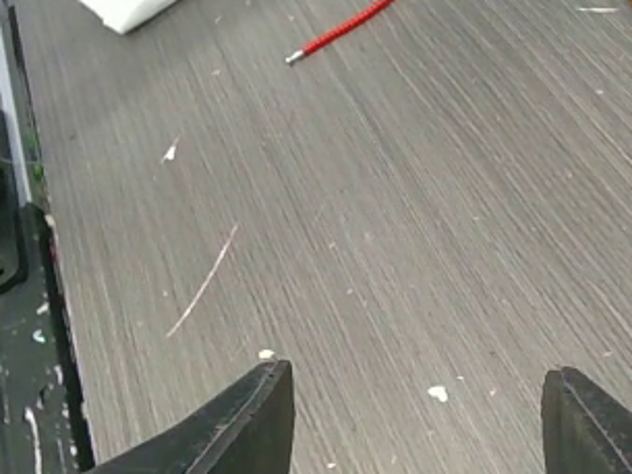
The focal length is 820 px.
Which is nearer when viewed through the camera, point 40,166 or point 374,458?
point 374,458

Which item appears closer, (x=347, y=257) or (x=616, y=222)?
(x=616, y=222)

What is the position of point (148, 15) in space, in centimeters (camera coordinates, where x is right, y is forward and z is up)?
(-12.8, 66.7, 17.2)

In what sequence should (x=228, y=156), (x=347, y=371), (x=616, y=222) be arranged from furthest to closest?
(x=228, y=156) → (x=347, y=371) → (x=616, y=222)

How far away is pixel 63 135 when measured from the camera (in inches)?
25.49

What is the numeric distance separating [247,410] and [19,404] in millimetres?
442

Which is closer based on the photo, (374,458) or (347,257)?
(374,458)

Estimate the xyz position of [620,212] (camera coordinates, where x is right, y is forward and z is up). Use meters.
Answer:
(0.148, 0.383, 0.012)

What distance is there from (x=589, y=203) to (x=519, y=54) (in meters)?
0.117

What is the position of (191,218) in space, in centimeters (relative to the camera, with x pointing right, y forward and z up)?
(-7.7, 53.1, 1.1)

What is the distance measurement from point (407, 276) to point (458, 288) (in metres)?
0.032

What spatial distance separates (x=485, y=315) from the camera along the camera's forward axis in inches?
15.42

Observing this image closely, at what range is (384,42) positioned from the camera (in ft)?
1.736

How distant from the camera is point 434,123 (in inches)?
18.61

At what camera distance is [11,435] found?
1.665ft

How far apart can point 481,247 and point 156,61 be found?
0.334m

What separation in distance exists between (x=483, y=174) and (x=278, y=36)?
21.5 cm

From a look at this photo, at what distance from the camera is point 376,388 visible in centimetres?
40.1

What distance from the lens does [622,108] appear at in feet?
1.357

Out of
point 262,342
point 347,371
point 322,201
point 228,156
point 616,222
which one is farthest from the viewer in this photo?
point 228,156

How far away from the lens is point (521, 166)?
426mm

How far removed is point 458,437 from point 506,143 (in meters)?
0.165

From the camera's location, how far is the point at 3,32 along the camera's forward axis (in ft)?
2.547
